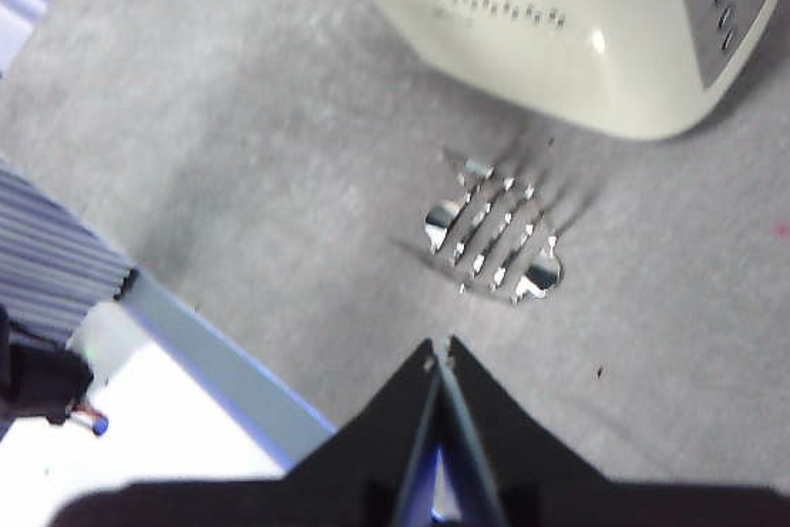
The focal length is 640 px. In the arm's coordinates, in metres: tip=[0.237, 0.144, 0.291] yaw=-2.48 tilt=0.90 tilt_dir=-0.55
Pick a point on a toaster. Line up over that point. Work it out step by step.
Toaster: at (608, 12)
Where the gripper would land: (641, 491)
Gap right in the picture ≈ 0.030 m (measured in the arm's xy plane; from this camera angle, the point appears left of the landing spot)
Gap up in the picture ≈ 0.187 m
Picture right, in the arm's axes = (cos(yaw), sin(yaw)) = (cos(-2.48), sin(-2.48)) = (-0.789, -0.614)
Picture up, in the arm's axes = (-sin(yaw), cos(yaw)) = (0.614, -0.789)
Move = gap right · picture right + gap up · picture up = 0.030 · (-0.789, -0.614) + 0.187 · (0.614, -0.789) = (0.091, -0.166) m
New position = tip + move = (0.237, 0.144) + (0.091, -0.166) = (0.328, -0.022) m
Length of the move = √(0.091² + (-0.166)²) = 0.189 m
Already lined up (within 0.02 m)? 0.189 ≥ 0.02, so no
